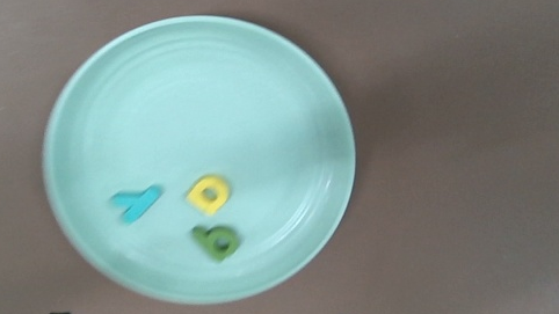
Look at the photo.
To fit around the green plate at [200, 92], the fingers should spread 0.20m.
